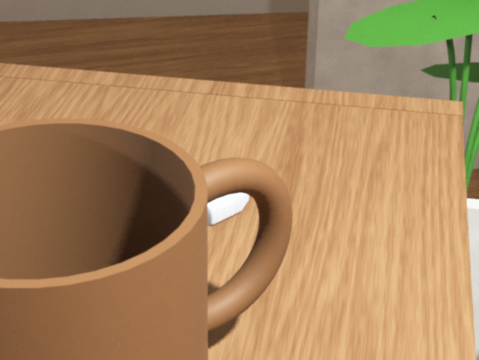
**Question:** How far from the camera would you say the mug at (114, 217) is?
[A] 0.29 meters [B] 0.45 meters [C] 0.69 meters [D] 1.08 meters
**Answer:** [A]

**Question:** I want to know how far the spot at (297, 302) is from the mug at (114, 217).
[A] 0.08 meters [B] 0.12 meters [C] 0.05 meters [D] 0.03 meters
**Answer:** [A]

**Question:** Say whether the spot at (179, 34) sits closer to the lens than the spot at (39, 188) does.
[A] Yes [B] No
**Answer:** [B]

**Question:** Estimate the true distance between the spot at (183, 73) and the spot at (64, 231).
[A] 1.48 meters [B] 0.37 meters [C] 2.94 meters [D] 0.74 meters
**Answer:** [C]

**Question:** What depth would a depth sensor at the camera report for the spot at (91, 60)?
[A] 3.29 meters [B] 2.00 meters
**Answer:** [A]

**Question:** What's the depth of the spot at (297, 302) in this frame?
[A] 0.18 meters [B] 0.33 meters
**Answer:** [B]

